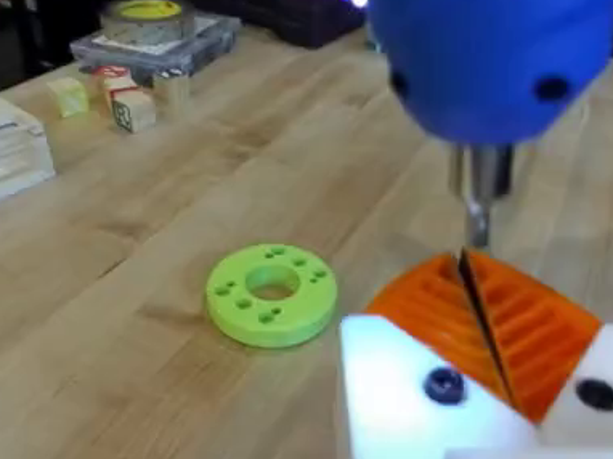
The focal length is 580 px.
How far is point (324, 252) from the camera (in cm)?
45.7
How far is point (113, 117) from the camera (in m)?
0.616
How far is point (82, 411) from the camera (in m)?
0.329
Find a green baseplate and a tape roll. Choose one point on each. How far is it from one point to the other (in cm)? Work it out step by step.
Green baseplate: pixel (270, 289), depth ≈ 41.2 cm
Tape roll: pixel (146, 21), depth ≈ 68.3 cm
Difference in the image plane ≈ 33.6 cm
Depth difference = 68.3 - 41.2 = 27.1 cm
Straight-line distance = √(difference in the image plane² + depth difference²) = √(33.6² + 27.1²) = 43.2 cm
